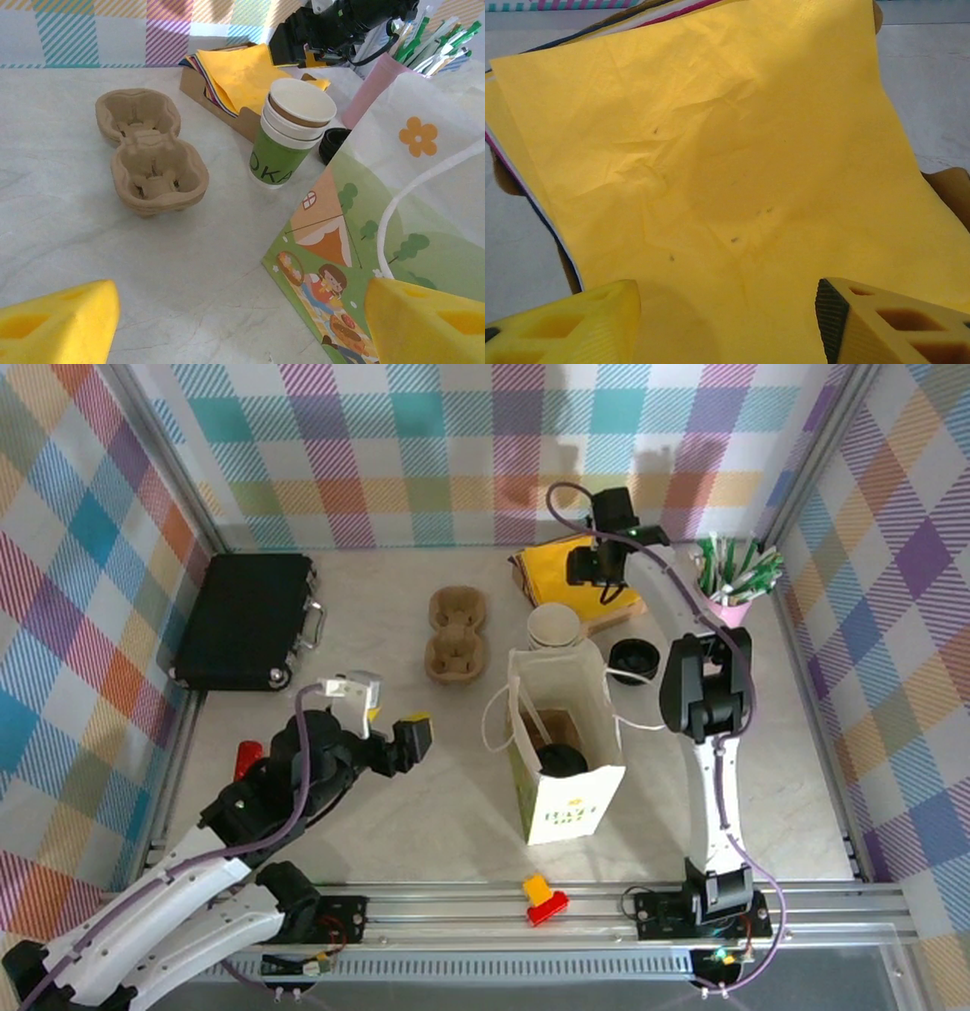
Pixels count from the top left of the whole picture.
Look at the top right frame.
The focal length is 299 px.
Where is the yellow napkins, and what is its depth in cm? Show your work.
Location: (712, 152)
Endpoints: (559, 236), (911, 149)
Size in pixels = √((911 − 559)² + (236 − 149)²) = 363 px
True size ≈ 19.9 cm
Depth = focal length × true size ÷ size in pixels = 299 × 19.9 ÷ 363 = 16.4 cm
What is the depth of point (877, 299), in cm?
7.3
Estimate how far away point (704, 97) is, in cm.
16.7
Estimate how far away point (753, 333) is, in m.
0.149
